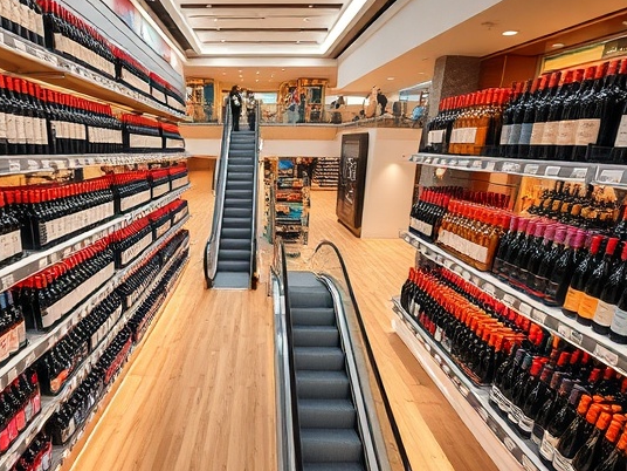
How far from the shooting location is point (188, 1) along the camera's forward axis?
804 cm

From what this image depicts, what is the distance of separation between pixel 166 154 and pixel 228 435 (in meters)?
3.33

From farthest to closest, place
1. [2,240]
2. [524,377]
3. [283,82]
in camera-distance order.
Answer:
1. [283,82]
2. [524,377]
3. [2,240]

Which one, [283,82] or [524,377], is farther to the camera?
[283,82]

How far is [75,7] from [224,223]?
13.5 feet

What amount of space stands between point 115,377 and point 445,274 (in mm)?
3237

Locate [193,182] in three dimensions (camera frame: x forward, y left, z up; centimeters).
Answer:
(1572, 548, 239)

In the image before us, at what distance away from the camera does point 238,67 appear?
1337 centimetres

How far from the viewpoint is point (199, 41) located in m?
11.6

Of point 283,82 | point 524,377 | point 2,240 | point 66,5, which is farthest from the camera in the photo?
point 283,82

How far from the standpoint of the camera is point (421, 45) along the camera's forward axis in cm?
468

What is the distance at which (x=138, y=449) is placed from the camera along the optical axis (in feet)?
8.71

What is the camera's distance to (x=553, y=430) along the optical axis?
83.8 inches

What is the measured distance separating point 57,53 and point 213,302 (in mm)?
3796

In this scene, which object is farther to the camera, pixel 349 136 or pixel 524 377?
pixel 349 136

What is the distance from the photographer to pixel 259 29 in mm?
10784

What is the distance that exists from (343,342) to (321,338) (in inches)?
10.6

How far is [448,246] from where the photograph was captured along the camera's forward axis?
10.3ft

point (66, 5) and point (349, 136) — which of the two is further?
point (349, 136)

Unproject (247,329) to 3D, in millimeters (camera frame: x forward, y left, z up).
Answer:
(4548, 866, -1155)

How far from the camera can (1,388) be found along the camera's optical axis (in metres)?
1.55

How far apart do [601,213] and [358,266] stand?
4824 mm

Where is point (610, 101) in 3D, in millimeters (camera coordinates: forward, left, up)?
(1933, -1331, 628)
